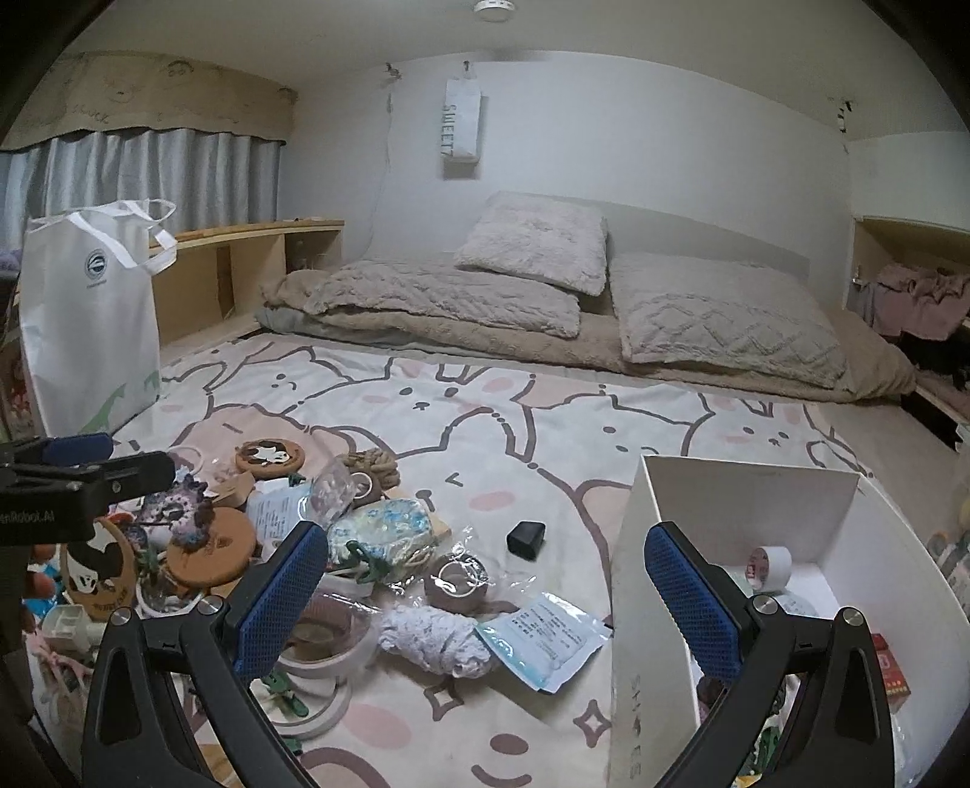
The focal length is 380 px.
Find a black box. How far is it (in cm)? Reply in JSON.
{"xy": [527, 539], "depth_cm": 31.0}
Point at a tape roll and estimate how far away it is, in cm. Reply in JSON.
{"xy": [770, 565], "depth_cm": 23.6}
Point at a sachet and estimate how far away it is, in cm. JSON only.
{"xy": [545, 633], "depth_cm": 22.1}
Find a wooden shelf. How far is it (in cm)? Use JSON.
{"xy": [242, 273], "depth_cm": 93.4}
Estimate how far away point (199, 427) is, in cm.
44.4
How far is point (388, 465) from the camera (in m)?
0.396
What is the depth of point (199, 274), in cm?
81.6
